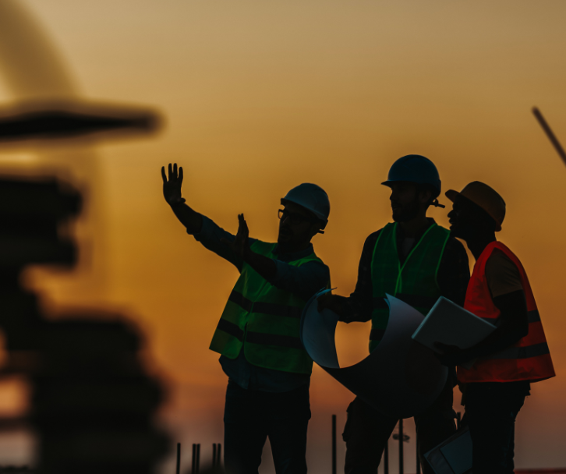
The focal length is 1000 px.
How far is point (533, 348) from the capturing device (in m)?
5.45

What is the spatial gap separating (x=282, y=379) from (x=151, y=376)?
2745 millimetres

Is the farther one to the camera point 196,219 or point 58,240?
point 196,219

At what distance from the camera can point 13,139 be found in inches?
132

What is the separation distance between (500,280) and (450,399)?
3.26ft

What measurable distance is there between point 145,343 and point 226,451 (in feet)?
9.65

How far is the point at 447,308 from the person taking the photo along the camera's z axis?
17.1 feet

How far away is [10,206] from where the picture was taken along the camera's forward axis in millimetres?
3466

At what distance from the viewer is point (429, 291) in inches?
238

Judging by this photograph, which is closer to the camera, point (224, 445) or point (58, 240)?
point (58, 240)

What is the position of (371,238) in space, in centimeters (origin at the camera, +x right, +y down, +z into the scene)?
(56, 1, 636)

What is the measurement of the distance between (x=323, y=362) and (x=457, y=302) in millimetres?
908

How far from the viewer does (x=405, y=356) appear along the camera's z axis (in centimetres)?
573

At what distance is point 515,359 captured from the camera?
540 centimetres

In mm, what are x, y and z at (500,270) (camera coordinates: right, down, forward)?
(1201, 187, 5473)

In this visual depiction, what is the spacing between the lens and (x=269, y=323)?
616 centimetres

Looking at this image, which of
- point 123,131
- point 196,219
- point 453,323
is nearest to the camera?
point 123,131

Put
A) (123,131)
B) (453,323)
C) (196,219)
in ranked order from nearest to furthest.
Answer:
(123,131), (453,323), (196,219)

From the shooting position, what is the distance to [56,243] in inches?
137

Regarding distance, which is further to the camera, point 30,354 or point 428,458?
point 428,458

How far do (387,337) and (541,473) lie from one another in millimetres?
7638

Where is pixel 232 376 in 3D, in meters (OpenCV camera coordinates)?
(-0.31, 0.86, 6.14)

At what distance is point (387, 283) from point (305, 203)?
2.39 feet
